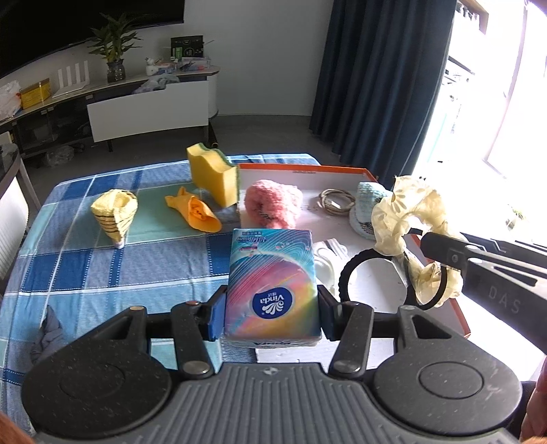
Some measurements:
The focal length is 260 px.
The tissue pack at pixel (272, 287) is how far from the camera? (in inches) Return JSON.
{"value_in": 5.3}
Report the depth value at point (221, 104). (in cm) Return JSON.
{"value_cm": 150.4}
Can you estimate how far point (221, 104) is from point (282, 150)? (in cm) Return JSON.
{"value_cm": 55.5}
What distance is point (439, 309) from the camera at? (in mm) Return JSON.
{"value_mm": 238}
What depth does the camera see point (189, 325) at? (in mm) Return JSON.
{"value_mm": 82}
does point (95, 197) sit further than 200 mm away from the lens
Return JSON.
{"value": true}
